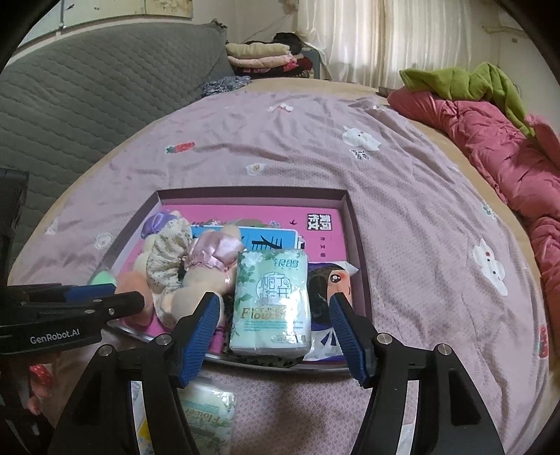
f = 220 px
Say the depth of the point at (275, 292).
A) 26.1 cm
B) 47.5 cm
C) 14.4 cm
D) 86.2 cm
C
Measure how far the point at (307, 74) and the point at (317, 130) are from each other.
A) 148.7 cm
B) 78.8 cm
A
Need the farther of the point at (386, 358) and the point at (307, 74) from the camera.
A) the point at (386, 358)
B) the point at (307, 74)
B
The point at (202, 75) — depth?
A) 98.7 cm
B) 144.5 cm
A
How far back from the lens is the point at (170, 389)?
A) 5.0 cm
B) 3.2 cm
A
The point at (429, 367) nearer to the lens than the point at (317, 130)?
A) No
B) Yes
B
